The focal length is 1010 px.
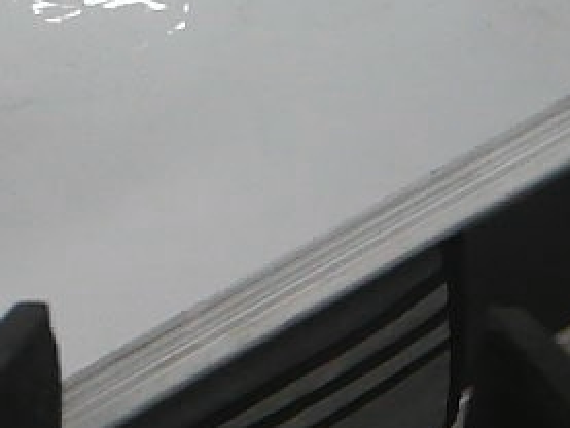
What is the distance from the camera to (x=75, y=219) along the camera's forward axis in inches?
11.16

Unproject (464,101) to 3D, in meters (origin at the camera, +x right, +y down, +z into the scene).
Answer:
(0.055, -0.034, 0.310)

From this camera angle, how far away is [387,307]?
0.448 m

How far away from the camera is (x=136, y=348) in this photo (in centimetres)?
29.9

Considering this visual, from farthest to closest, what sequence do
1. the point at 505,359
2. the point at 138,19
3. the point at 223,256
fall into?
the point at 223,256
the point at 138,19
the point at 505,359

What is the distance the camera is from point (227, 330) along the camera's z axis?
305mm

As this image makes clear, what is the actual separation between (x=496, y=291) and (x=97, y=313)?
30.3cm

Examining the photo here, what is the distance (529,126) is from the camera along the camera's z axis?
319 mm

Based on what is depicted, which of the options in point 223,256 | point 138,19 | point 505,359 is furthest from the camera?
point 223,256

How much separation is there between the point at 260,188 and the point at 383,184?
0.129 ft

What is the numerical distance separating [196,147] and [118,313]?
53 mm

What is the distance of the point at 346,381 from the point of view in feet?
1.611

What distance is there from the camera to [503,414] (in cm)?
10.4

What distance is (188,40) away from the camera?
0.915 feet

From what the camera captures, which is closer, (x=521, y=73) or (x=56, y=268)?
(x=56, y=268)

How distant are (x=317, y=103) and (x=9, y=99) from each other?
8.8 cm

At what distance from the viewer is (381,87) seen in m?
0.301

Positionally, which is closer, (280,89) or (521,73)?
(280,89)

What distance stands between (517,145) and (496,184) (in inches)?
0.55

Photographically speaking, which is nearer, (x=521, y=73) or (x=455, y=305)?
(x=521, y=73)

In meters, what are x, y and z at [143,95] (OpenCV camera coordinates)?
(-0.040, -0.033, 0.280)

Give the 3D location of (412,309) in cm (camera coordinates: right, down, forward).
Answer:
(5.7, 4.2, 46.4)

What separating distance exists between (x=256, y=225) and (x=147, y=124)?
0.045 metres
